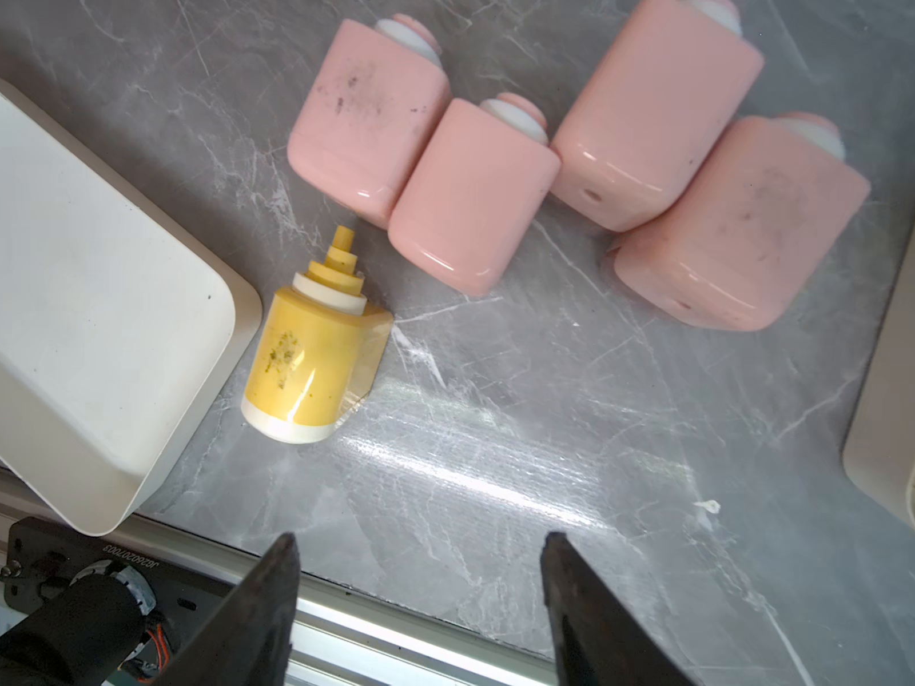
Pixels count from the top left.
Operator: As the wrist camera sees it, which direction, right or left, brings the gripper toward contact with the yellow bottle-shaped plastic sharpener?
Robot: Left.
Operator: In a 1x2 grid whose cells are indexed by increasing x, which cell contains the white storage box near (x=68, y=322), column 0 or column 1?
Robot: Column 0.
